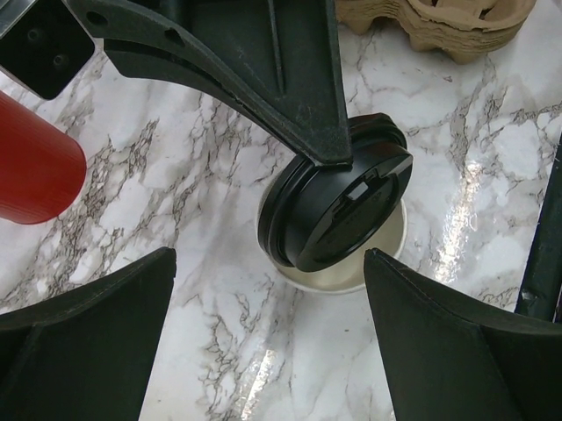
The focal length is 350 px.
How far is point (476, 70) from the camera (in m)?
0.337
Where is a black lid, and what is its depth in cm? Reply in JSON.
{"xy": [320, 212], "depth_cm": 14.0}
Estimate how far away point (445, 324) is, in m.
0.078
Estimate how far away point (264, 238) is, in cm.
16.1
